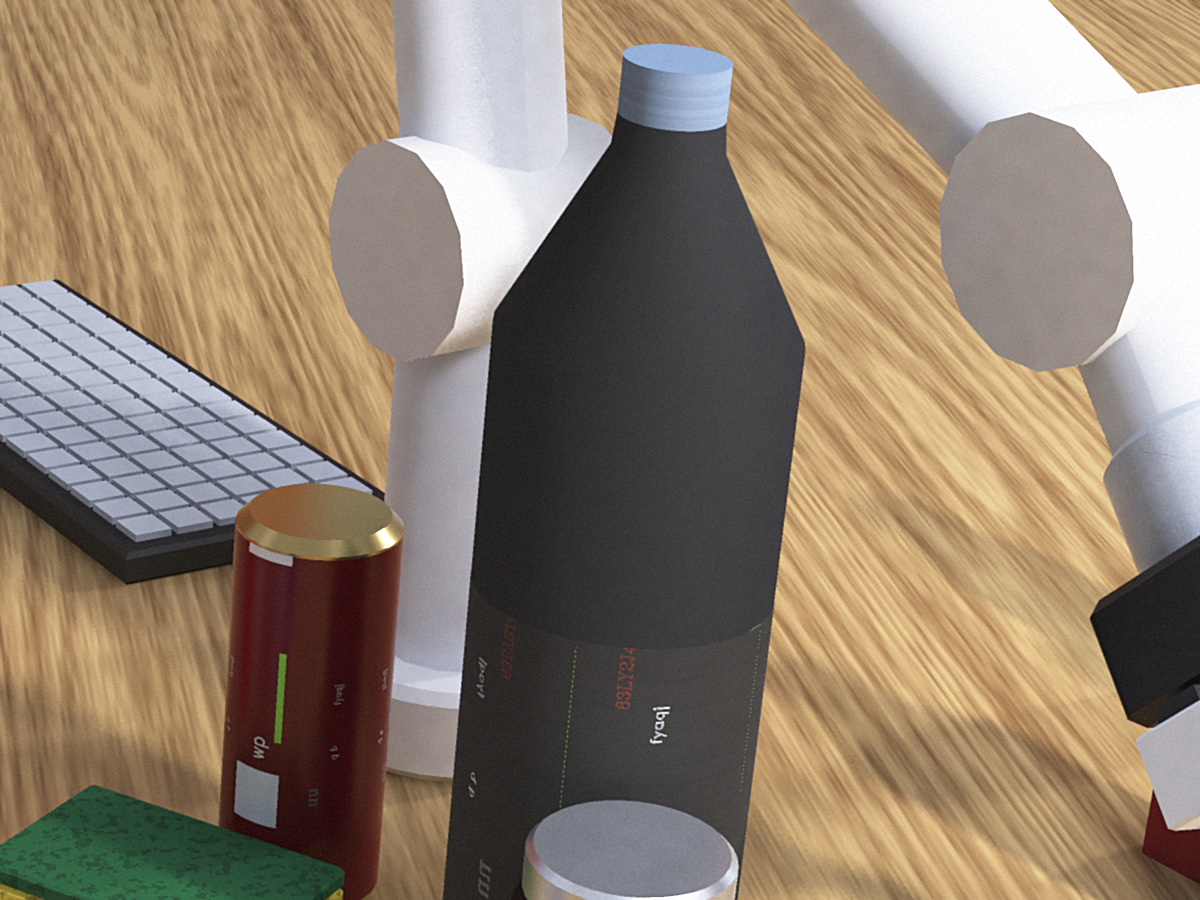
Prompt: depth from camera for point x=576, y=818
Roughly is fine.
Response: 88 cm.

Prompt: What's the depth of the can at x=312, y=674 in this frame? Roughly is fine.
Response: 100 cm.

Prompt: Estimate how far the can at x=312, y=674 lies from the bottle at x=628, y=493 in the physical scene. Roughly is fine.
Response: 17 cm.

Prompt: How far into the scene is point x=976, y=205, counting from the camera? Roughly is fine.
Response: 94 cm.

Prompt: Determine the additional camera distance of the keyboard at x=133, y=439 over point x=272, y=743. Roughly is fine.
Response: 35 cm.

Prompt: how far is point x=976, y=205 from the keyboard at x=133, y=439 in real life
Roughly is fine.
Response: 53 cm.

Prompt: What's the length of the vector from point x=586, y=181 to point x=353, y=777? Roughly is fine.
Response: 24 cm.

